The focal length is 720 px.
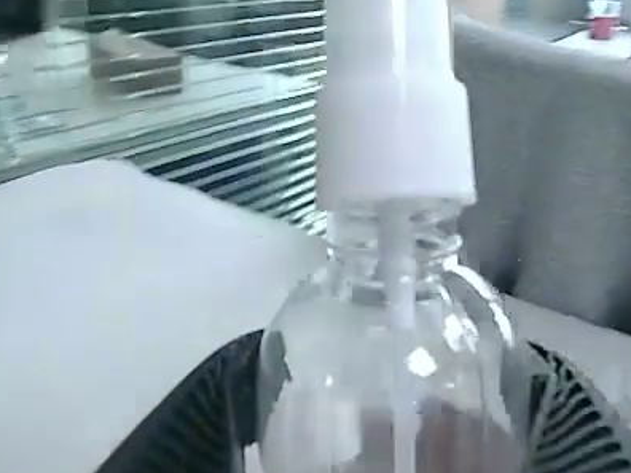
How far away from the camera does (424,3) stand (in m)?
0.110

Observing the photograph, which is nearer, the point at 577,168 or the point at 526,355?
the point at 526,355

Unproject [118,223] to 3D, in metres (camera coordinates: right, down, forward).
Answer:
(-0.166, -0.011, 0.638)

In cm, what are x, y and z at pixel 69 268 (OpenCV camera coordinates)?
(-18.3, 2.4, 56.9)

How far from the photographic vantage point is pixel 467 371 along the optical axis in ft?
0.359

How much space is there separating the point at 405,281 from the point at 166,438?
4.0cm

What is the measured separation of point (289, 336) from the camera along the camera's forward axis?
118 mm

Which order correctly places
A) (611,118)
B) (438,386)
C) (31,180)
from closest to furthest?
(438,386) < (611,118) < (31,180)

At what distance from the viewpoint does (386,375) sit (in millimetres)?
108

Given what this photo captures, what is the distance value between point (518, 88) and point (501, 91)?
15mm

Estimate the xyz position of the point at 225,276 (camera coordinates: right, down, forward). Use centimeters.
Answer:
(-6.8, 3.0, 55.8)

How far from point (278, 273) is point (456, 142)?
0.459 metres

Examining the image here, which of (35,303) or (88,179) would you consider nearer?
(35,303)

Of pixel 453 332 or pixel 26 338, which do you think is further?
pixel 26 338

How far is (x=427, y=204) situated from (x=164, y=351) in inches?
15.32

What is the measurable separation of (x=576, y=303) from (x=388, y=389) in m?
0.451

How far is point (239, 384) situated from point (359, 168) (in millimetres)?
40

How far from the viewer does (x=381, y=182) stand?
0.106m

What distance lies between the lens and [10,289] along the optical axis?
541mm

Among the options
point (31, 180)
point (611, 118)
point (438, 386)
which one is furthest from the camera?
point (31, 180)

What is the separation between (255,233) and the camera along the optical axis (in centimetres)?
62.4

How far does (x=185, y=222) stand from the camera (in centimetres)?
64.2

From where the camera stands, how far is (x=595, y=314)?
511 mm
